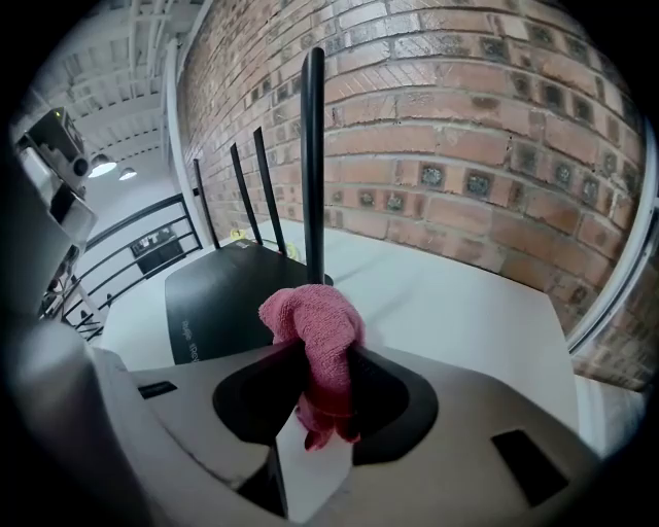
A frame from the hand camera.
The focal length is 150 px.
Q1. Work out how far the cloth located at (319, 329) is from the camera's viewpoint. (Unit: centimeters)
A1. 9.4

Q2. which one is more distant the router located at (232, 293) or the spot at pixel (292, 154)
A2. spot at pixel (292, 154)

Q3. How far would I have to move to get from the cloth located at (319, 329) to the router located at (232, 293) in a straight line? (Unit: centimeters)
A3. 13.4

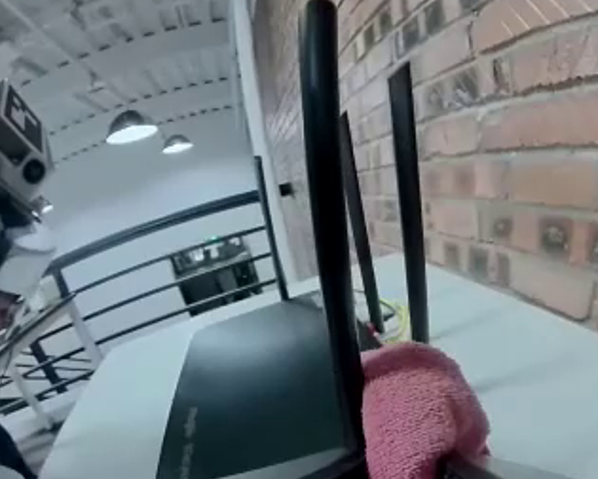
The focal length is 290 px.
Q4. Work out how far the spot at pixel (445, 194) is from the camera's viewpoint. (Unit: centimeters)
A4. 41.7

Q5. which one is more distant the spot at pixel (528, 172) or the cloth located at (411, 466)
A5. spot at pixel (528, 172)

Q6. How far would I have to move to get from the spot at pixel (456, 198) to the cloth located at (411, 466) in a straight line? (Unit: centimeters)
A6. 40.4

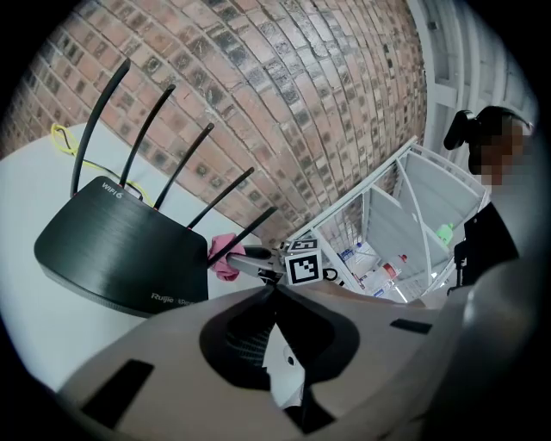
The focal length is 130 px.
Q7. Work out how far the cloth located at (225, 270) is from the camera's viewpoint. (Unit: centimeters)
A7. 27.0

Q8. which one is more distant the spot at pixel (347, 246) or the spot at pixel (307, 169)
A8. spot at pixel (347, 246)

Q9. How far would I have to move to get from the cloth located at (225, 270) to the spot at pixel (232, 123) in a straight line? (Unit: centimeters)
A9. 40.6

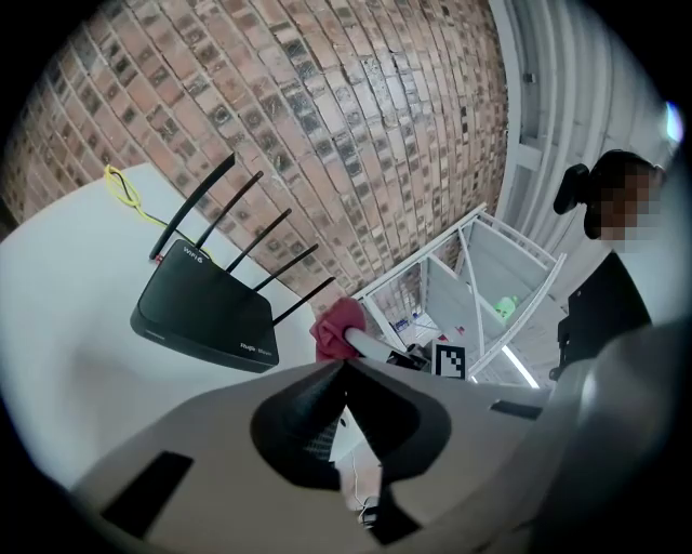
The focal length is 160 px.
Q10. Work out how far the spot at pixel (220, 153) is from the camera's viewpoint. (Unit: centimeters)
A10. 30.2

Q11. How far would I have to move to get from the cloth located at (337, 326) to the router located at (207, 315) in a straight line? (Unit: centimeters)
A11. 20.5

